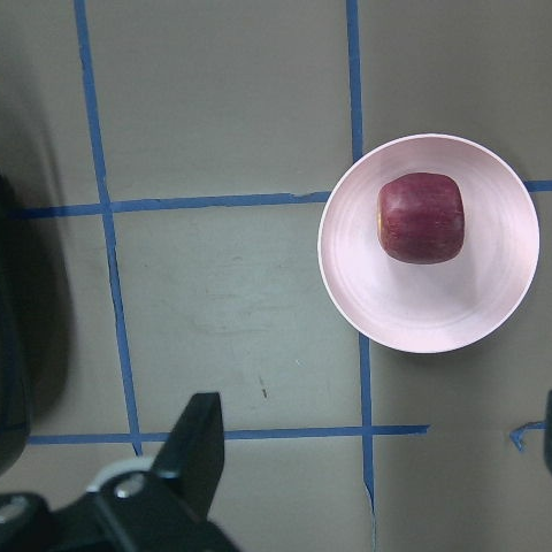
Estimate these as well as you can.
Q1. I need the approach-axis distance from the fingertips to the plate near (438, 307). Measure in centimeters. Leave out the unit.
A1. 34.9

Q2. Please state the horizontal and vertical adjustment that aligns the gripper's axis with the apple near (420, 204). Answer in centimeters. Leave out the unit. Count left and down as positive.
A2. (-4.2, -3.8)

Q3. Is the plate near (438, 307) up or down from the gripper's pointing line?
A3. down

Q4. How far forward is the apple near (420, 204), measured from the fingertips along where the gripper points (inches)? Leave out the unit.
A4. 10.9

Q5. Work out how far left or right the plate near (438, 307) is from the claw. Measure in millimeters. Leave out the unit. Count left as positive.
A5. -71

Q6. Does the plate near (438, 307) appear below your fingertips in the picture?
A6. no

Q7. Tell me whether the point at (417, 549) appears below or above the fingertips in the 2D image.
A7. below

